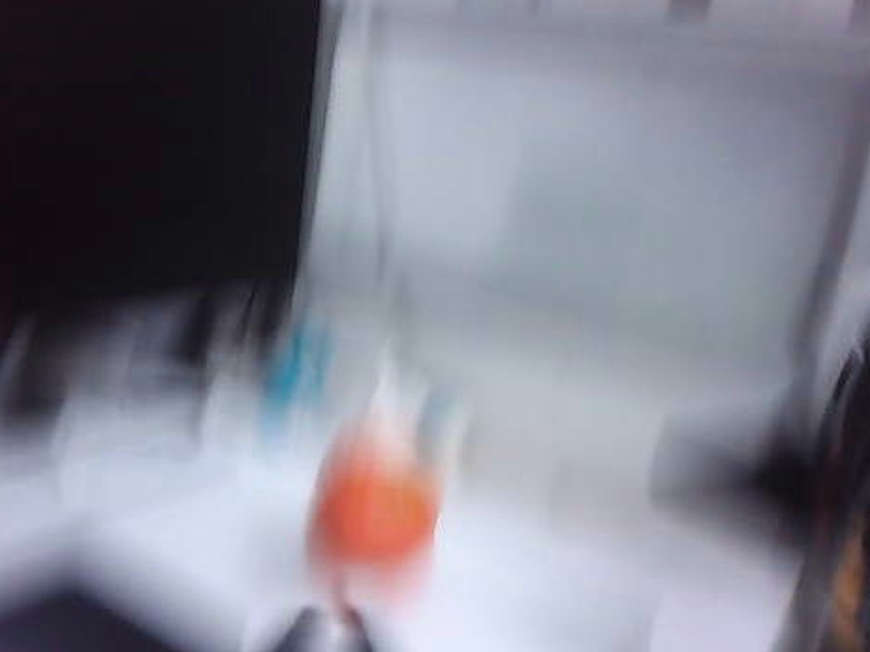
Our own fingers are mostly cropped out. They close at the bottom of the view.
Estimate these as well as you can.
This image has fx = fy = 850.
The distance separating the orange @ (374,508) from the fingertips is 392 millimetres.
